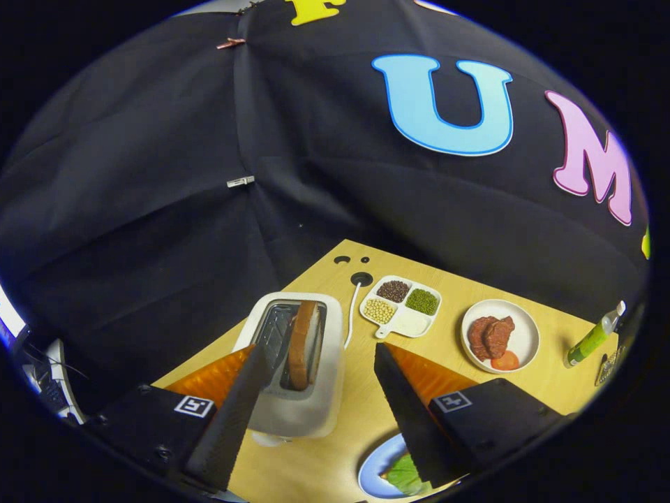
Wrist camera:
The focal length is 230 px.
How far is the white toaster at (294,363) from where the picture was taken, in m?
Answer:
about 0.179 metres
Looking at this photo, is the white divided dish at (402,307) or the wooden table at (356,419) farther from where the picture was taken?
Answer:
the white divided dish
is the point at (436,249) more distant from the lens than the point at (448,331)
Write 1 for yes and 0 for no.
Answer:
1
The point at (502,332) or the point at (317,317): which one is farther away from the camera?
Answer:
the point at (502,332)
Am I right that the point at (202,133) is closer to the camera than the point at (241,153), or not? Write 1 for yes and 0 for no.
Answer:
1
distance camera the point at (446,244)
Give it in m.
Answer:
about 0.584 metres
what's the real distance the white toaster at (294,363) to the white divided dish at (402,307)
Give it in m.
Answer:
about 0.330 metres
